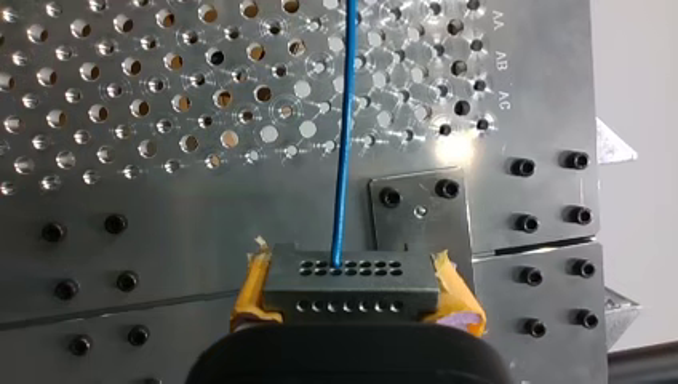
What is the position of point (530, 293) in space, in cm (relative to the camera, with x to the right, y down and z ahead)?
(10.4, 4.9, 26.7)

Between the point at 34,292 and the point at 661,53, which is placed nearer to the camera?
the point at 34,292

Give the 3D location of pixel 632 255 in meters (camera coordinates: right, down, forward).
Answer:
(0.185, 0.032, 0.307)

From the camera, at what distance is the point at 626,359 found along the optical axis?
0.322 m

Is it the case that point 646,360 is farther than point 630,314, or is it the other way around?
point 646,360

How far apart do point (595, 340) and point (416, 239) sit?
0.122m

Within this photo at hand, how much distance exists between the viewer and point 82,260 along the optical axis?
244 millimetres

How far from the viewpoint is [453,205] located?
25.0 cm

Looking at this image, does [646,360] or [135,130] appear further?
[646,360]

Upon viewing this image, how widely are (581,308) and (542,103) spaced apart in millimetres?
116

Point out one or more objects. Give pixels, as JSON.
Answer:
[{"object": "thin blue cable", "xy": [344, 120]}, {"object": "dark grey multi-hole connector block", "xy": [349, 282]}]

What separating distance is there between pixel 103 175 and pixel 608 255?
0.976 feet

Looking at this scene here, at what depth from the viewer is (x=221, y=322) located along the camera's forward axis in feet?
0.838

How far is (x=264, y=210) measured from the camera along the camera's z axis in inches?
9.78

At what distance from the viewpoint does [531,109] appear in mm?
252

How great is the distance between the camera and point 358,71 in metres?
0.240

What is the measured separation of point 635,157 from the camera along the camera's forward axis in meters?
0.280

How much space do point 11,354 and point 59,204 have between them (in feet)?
0.276
